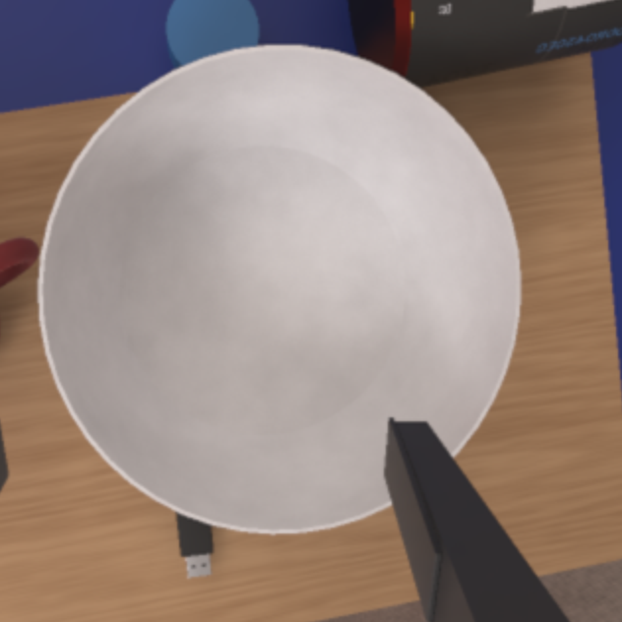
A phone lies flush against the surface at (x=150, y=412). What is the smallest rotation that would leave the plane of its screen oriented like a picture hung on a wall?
25 deg.
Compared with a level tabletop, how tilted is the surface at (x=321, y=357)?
0 deg.
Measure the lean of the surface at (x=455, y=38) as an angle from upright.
45 deg.
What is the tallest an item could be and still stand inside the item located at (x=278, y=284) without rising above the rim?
0.076 m.
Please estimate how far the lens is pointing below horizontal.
80 deg.
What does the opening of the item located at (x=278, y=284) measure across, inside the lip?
0.183 m.
